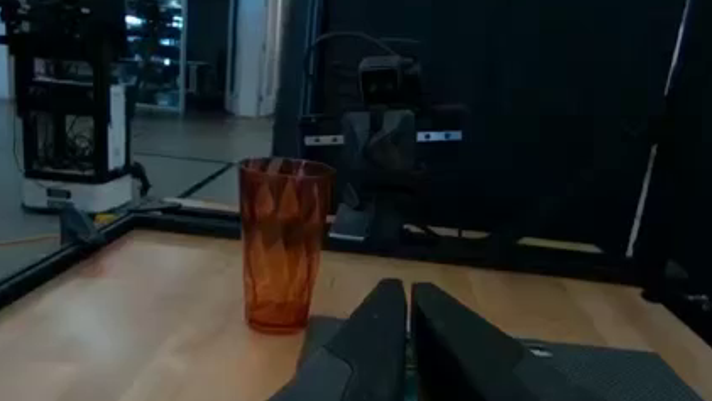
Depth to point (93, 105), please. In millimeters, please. I'd say 3009 millimeters.
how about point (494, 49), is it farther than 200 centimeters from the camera no
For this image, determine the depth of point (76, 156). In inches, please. Depth: 121.5 inches.
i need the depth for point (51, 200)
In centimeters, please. The depth is 302.8 centimeters.
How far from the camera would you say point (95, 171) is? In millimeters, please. The depth is 3104 millimeters.
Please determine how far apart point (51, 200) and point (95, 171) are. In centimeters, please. 27.9 centimeters
